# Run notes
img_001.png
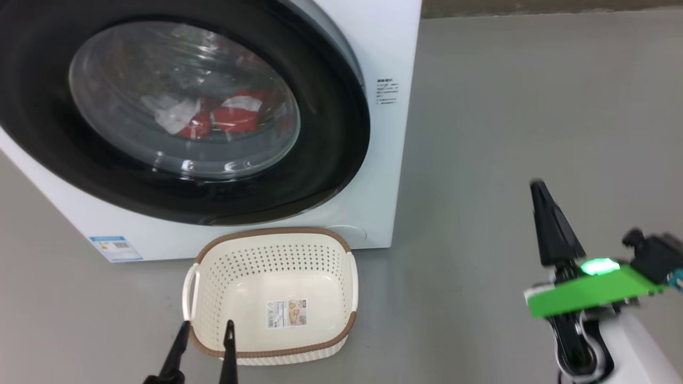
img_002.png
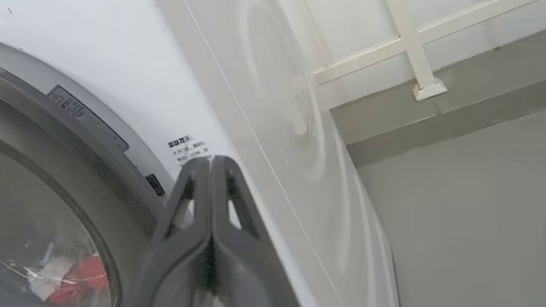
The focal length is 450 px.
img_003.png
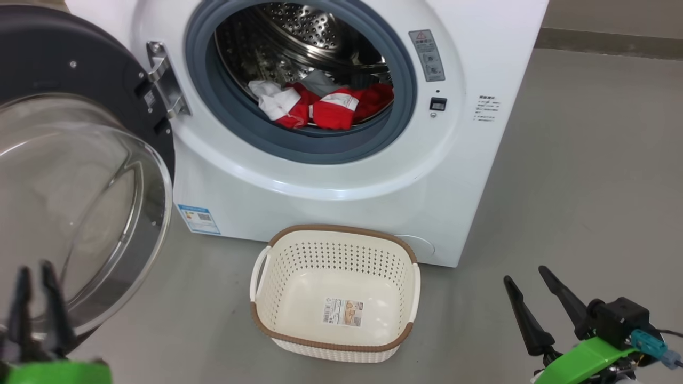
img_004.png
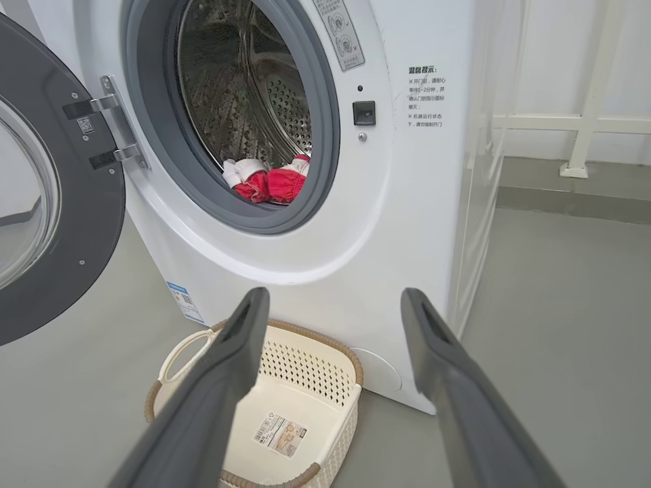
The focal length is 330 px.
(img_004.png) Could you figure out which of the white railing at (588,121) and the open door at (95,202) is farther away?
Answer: The white railing is further away.
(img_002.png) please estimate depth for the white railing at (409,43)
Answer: Roughly 125.3 cm.
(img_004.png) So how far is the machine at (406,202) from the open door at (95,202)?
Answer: Roughly 47.7 cm.
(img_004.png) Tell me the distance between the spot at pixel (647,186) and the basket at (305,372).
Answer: approx 111.2 cm
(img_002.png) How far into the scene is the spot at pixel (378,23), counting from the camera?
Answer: I'd estimate 130.6 cm.
